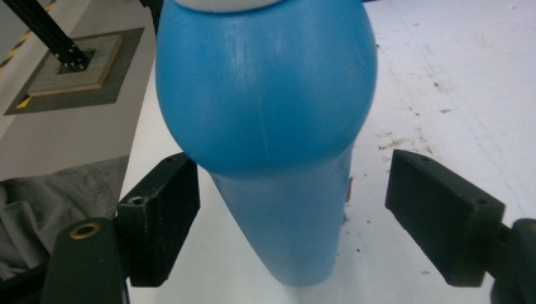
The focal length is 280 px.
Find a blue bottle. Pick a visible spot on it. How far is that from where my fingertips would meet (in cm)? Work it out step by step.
Where the fingertips would meet: pixel (289, 167), depth ≈ 11.2 cm
Blue bottle: pixel (267, 69), depth ≈ 4.6 cm
Ahead = object depth − fingertip depth = 4.6 − 11.2 = -6.6 cm
Right of the fingertips ≈ -0.9 cm
Down from the fingertips ≈ -2.1 cm
Total distance = √(ahead² + right² + down²) = √((-6.6)² + (-0.9)² + (-2.1)²) = 7.0 cm
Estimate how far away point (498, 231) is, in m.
0.066
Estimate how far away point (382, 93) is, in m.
0.256
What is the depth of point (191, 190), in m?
0.092
